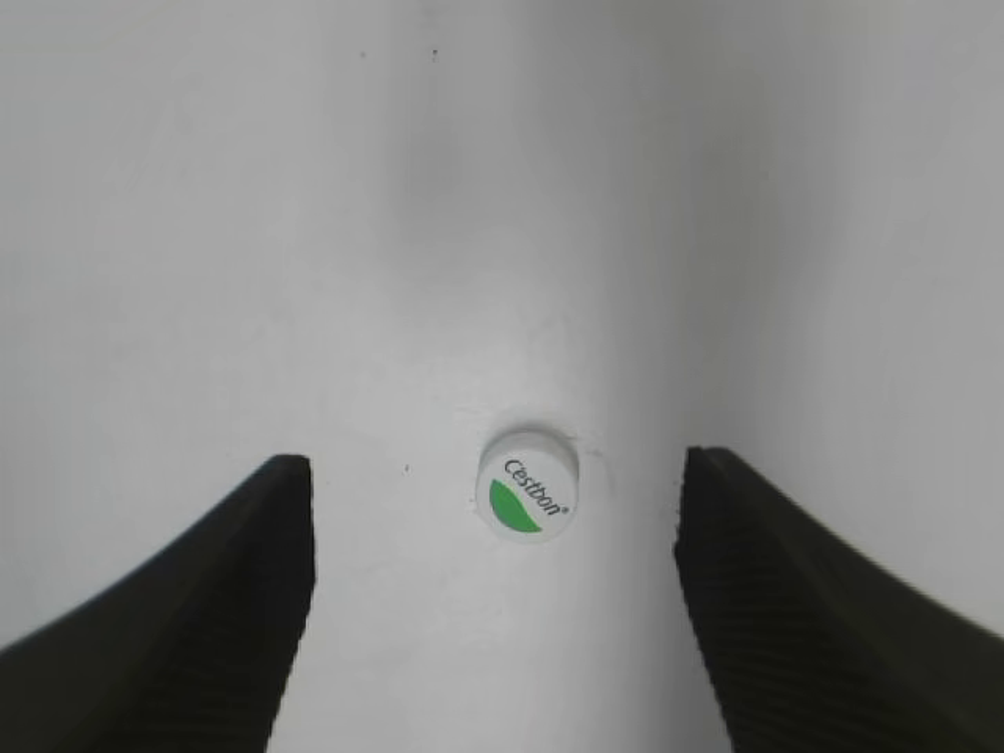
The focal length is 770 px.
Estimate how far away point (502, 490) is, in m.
0.222
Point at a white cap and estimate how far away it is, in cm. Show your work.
Pixel: (527, 479)
Edge pixels: (527, 430), (527, 542)
Apparent size = 542 - 430 = 112 px
Actual size ≈ 3.2 cm
Depth = focal length * actual size / apparent size = 770 * 3.2 / 112 = 22.0 cm
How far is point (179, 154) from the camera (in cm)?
21.6
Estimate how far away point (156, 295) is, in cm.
22.5
